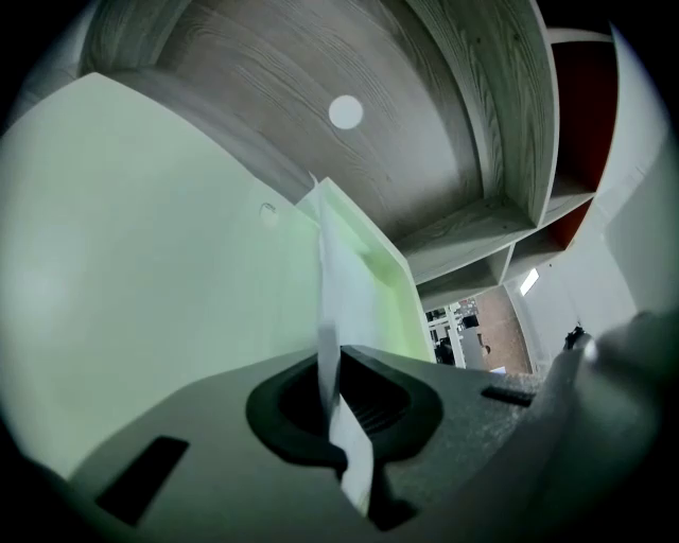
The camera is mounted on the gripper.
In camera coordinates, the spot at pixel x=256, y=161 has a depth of 17.6 centimeters.
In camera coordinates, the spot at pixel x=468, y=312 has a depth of 200.4 centimeters.
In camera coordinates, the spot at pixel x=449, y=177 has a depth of 25.0 centimeters.
